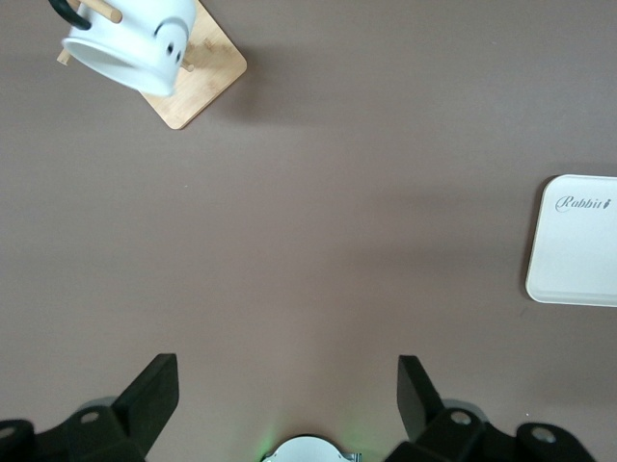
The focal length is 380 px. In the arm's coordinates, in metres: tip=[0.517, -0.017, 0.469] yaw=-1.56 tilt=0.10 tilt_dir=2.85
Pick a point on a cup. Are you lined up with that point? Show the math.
Cup: at (138, 50)
Spot straight below the gripper: (314, 219)
Error right in the picture ≈ -0.133 m
Error up in the picture ≈ 0.186 m
Picture right, in the arm's axes = (cos(yaw), sin(yaw)) = (cos(-1.56), sin(-1.56)) = (0.011, -1.000)
Picture up, in the arm's axes = (-sin(yaw), cos(yaw)) = (1.000, 0.011)
Move = error right * picture right + error up * picture up = -0.133 * (0.011, -1.000) + 0.186 * (1.000, 0.011) = (0.185, 0.135) m
Goal = tip + move = (0.517, -0.017) + (0.185, 0.135) = (0.702, 0.118) m
Distance to move = sqrt(0.185^2 + 0.135^2) = 0.229 m
Lined up (within 0.02 m)? 0.229 >= 0.02, so no
